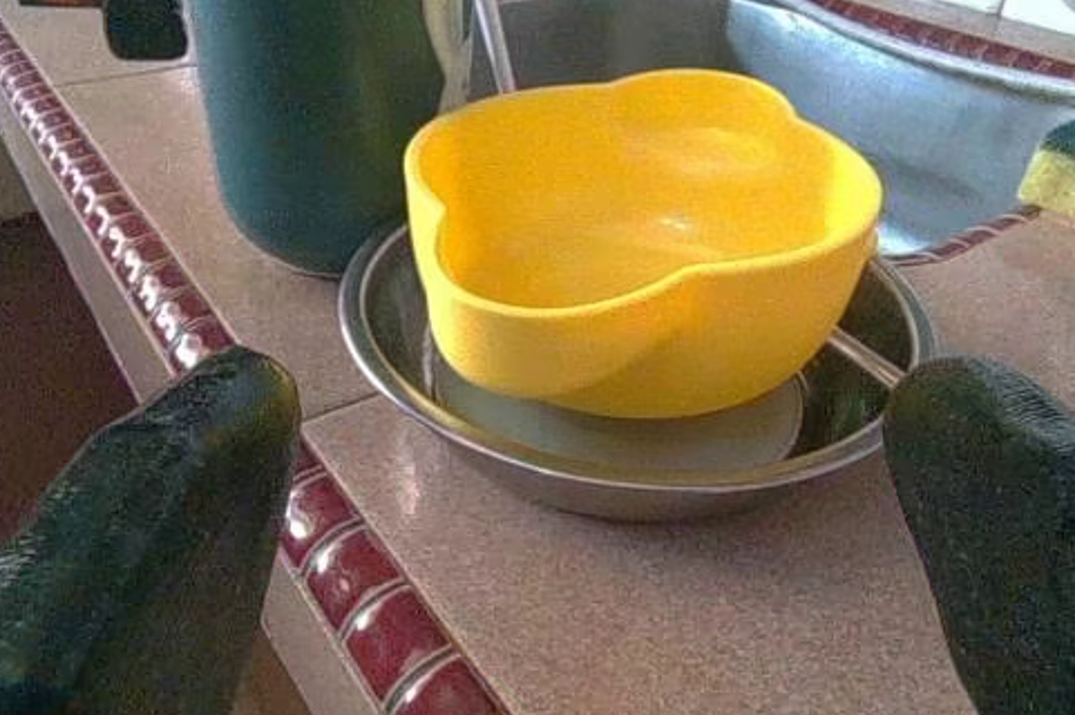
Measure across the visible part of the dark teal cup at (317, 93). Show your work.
Actual size ≈ 7.0 cm
Endpoints: (205, 115), (440, 71)
Apparent size = √((440 - 205)² + (115 - 71)²) = 239 px
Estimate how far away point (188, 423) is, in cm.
7.5
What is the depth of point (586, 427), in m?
0.202
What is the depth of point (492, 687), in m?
0.166
